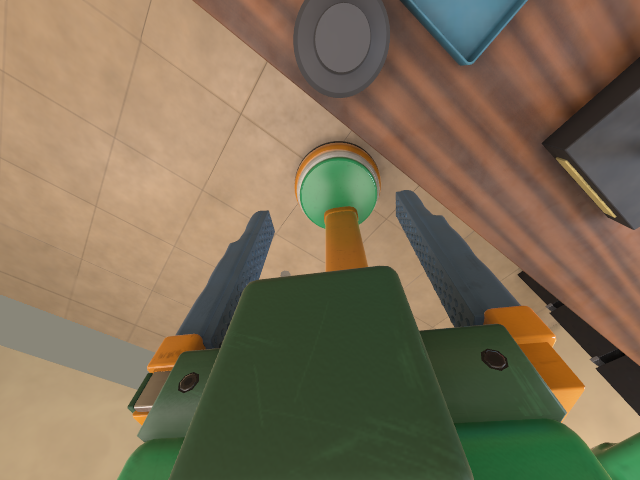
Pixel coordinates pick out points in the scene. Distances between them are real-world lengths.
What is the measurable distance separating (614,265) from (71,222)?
226.1 centimetres

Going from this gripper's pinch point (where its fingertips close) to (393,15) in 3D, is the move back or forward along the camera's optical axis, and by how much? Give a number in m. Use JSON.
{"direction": "forward", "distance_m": 0.157}

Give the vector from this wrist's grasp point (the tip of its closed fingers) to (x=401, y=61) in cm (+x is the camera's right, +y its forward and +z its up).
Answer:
(10.3, 18.2, 22.6)

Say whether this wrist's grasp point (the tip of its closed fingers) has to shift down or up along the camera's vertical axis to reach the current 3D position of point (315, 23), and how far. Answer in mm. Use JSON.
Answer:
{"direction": "up", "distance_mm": 213}

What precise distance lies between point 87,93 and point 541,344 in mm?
1662

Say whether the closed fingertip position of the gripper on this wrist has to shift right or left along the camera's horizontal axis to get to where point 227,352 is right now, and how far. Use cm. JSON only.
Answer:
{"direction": "left", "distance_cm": 2.2}

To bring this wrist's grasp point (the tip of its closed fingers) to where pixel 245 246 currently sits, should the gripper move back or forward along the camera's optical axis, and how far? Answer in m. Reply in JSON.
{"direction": "back", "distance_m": 0.038}

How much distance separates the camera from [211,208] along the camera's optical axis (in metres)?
1.414

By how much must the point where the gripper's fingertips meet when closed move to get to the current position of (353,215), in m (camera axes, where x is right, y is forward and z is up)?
(0.138, 0.946, 0.089)

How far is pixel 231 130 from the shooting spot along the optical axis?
3.930ft

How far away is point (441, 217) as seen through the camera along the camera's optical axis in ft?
0.403

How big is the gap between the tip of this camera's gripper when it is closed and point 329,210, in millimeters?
1010

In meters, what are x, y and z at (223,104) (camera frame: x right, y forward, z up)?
(-0.431, 1.141, 0.605)

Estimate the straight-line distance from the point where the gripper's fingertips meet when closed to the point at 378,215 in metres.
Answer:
1.292

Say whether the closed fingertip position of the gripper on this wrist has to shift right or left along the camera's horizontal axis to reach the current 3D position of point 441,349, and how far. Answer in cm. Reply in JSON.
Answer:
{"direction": "right", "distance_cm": 1.9}

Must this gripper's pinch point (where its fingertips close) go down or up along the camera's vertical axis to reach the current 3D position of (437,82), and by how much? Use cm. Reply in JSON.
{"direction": "up", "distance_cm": 20.5}

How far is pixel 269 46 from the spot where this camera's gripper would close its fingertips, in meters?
0.310

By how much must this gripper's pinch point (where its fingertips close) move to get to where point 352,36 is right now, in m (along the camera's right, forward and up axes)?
(0.026, 0.102, 0.196)

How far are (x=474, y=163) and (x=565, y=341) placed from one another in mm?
2118

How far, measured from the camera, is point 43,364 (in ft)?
7.193
